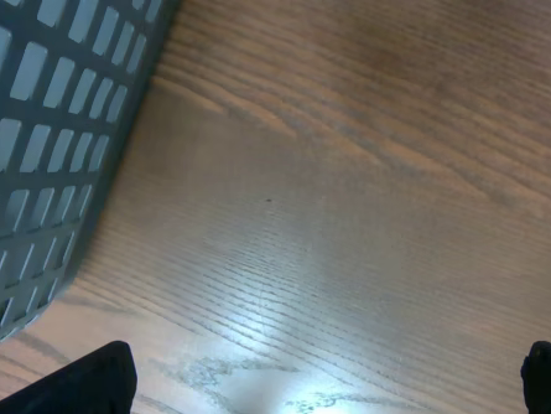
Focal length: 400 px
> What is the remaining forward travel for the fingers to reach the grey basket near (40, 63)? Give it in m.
0.124
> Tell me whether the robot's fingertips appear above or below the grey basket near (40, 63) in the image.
below
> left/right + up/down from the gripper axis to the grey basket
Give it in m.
left by 0.130, then up by 0.058
